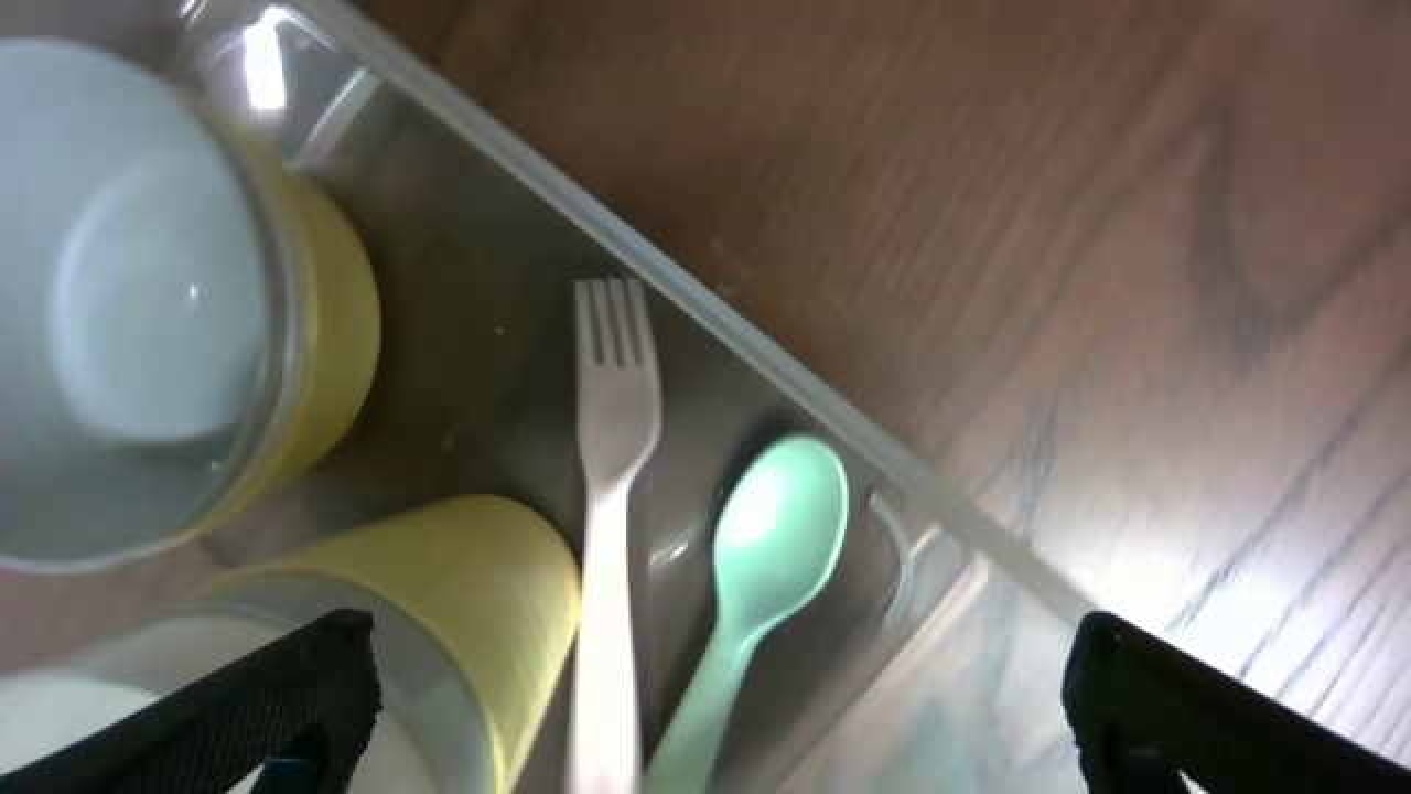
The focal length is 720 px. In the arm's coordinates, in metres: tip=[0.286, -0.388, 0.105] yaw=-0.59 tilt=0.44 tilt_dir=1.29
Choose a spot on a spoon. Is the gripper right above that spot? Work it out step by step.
Spoon: pixel (781, 528)
Going straight down, the gripper lands at: (761, 506)
Gap right in the picture ~ 0.005 m
Gap up in the picture ~ -0.006 m
Picture right, in the arm's axes = (cos(yaw), sin(yaw)) = (cos(-0.59), sin(-0.59)) = (0.831, -0.556)
Picture up, in the arm's axes = (-sin(yaw), cos(yaw)) = (0.556, 0.831)
Move = gap right * picture right + gap up * picture up = 0.005 * (0.831, -0.556) + (-0.006) * (0.556, 0.831) = (0.001, -0.008) m
Target = tip + move = (0.286, -0.388) + (0.001, -0.008) = (0.287, -0.396) m
Length of the move = sqrt(0.001**2 + (-0.008)**2) = 0.008 m
Lined up (within 0.02 m)? 0.008 < 0.02, so yes
